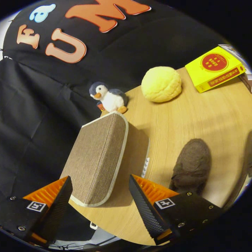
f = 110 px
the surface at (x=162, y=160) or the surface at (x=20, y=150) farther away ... The surface at (x=20, y=150).
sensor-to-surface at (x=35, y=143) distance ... 0.66m.
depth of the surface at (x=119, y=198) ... 0.23m.
